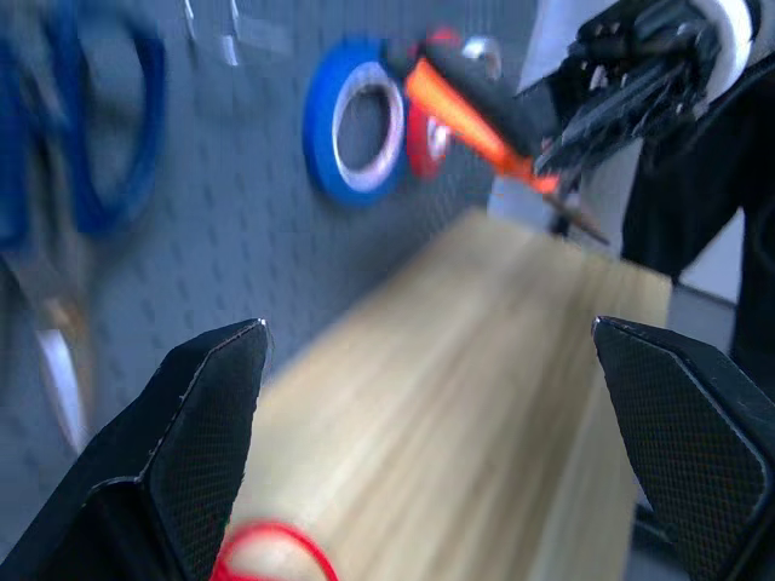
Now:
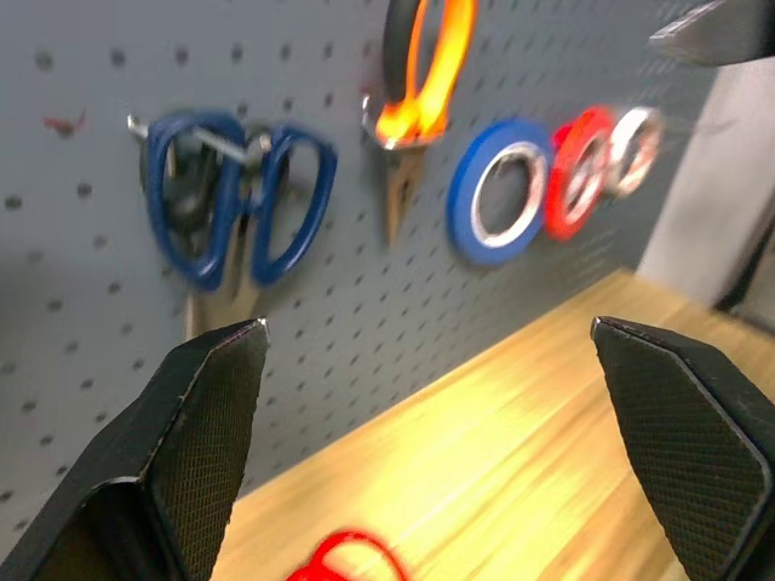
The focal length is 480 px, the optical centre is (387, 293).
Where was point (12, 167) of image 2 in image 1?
out of view
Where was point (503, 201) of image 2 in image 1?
[362, 135]
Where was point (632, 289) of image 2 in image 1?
[488, 225]
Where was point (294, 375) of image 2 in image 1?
[147, 360]
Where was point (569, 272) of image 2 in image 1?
[431, 215]
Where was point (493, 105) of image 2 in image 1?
[340, 21]
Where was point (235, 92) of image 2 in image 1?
out of view
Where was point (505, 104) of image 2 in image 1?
[353, 21]
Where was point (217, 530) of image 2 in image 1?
on the gripper
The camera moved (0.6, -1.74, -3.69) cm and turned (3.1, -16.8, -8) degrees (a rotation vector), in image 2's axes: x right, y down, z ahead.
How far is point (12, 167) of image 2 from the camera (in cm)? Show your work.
Match in image 1: out of view, so can't triangulate
Estimated depth ≈ 17.8 cm
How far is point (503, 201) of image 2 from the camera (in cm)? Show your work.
Match in image 1: (362, 135)
Lens distortion: small
Without the rotation = (362, 135) rotated by (-3.1, 16.8, 8) degrees = (525, 166)
Shift in y = 166 - 201 = -35 px
Pixels from centre = 166 - 293 = -127 px
Depth = (focal length × move down - pixels from centre × move ahead) / shift = (480 × (-1.74) - (-127) × (-3.69)) / (-35) = (-835.2 - 468.63) / (-35) = -1303.83 / (-35) = 37.3 cm
